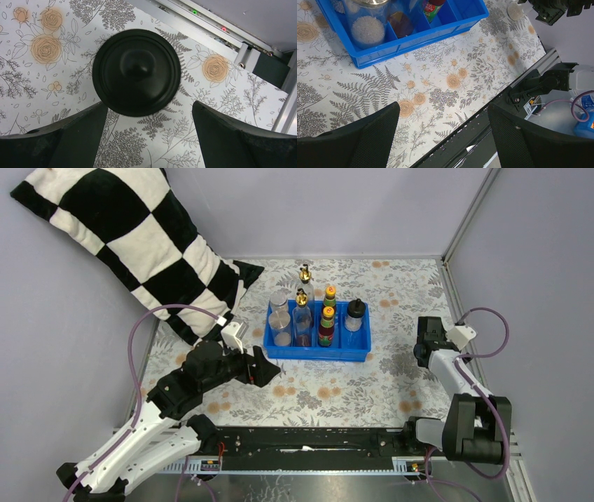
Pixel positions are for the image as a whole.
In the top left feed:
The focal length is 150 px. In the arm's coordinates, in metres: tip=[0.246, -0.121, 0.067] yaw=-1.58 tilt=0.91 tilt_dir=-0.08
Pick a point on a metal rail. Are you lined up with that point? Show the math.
Metal rail: pixel (210, 24)
Where the gripper would land, going straight down: (149, 104)
Offset right in the picture ≈ 0.106 m
Offset up in the picture ≈ 0.120 m
Picture right, in the arm's axes = (cos(yaw), sin(yaw)) = (cos(-1.58), sin(-1.58)) = (-0.009, -1.000)
Picture up, in the arm's axes = (-sin(yaw), cos(yaw)) = (1.000, -0.009)
Move = offset right · picture right + offset up · picture up = 0.106 · (-0.009, -1.000) + 0.120 · (1.000, -0.009) = (0.119, -0.107) m
New position = tip + move = (0.246, -0.121) + (0.119, -0.107) = (0.365, -0.228) m
Length of the move = √(0.119² + (-0.107)²) = 0.160 m
Lined up (within 0.02 m)? 0.160 ≥ 0.02, so no
